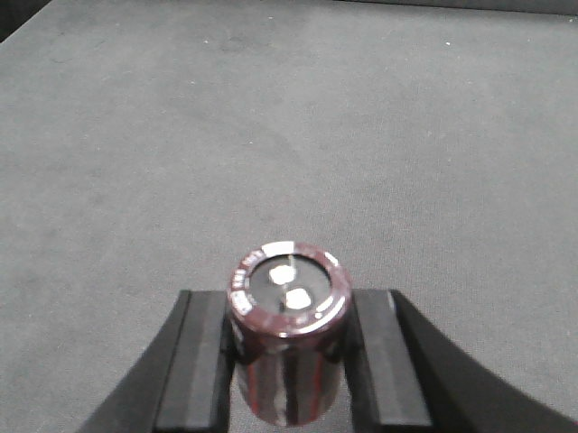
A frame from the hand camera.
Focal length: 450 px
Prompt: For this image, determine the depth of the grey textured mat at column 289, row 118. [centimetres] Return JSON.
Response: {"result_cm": 65}

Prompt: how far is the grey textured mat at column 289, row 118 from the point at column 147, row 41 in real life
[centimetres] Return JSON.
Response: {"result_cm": 33}

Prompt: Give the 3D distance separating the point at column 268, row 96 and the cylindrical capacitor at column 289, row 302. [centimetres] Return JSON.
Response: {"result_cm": 62}

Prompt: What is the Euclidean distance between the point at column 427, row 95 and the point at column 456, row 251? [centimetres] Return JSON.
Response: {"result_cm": 28}

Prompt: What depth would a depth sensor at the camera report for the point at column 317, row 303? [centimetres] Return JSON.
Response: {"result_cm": 10}

